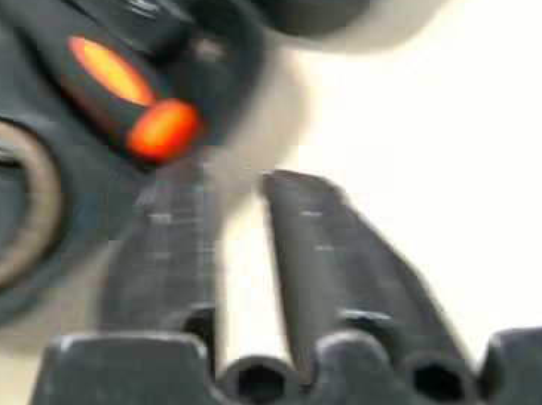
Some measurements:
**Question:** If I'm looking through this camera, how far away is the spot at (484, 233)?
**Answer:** About 18.8 cm

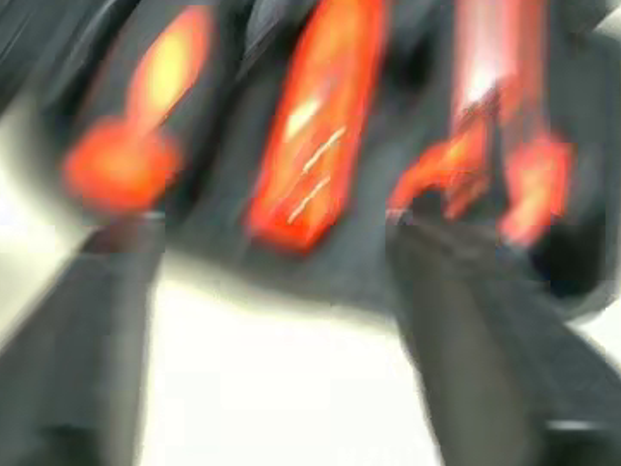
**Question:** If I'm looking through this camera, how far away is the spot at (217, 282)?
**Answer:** About 15.9 cm

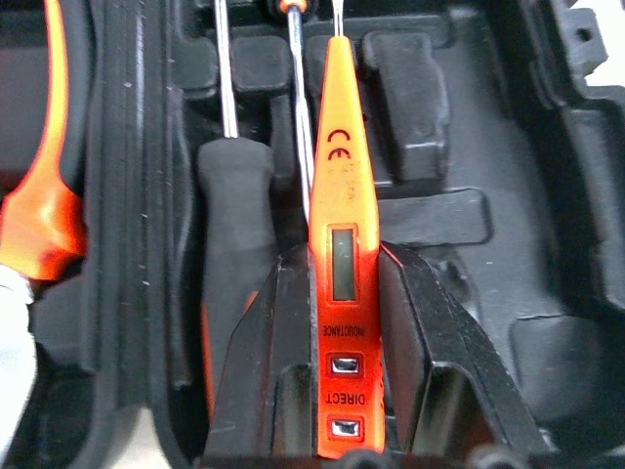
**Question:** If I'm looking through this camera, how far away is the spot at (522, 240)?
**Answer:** About 12.8 cm

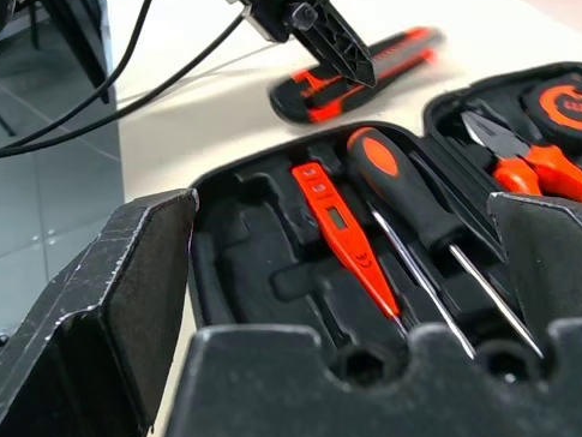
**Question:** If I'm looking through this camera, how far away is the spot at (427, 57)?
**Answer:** About 36.7 cm

